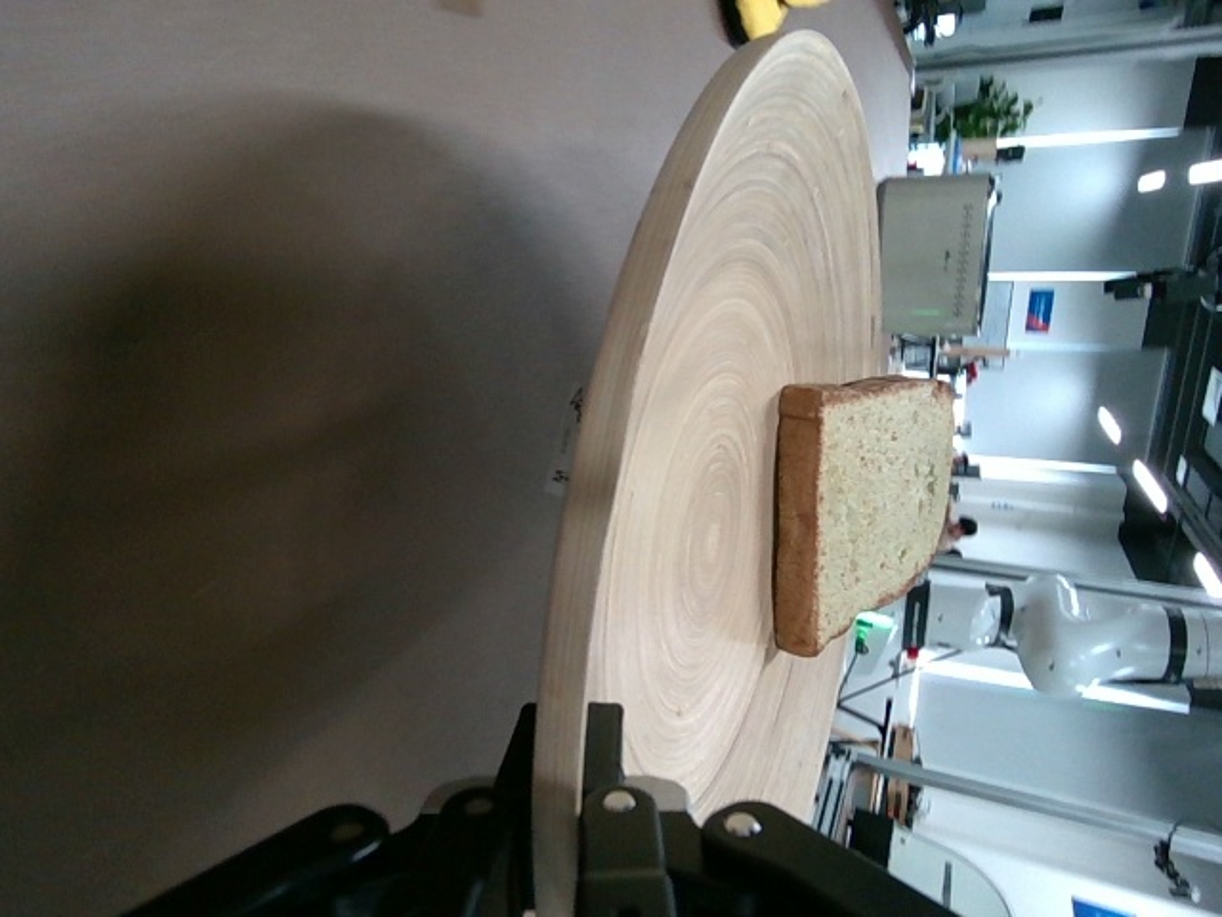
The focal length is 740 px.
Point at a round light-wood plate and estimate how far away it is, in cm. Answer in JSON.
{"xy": [749, 281], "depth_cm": 23.6}
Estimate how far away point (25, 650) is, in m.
0.13
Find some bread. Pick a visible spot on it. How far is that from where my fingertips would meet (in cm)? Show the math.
Where the fingertips would meet: at (570, 746), depth ~ 16.4 cm
Bread: at (863, 447), depth ~ 31.4 cm
Ahead = object depth - fingertip depth = 31.4 - 16.4 = 15.0 cm
Right of the fingertips ~ 11.5 cm
Down from the fingertips ~ -7.0 cm
Total distance = sqrt(ahead**2 + right**2 + down**2) = sqrt(15.0**2 + 11.5**2 + (-7.0)**2) = 20.2 cm
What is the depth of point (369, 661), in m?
0.21
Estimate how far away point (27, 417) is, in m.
0.13
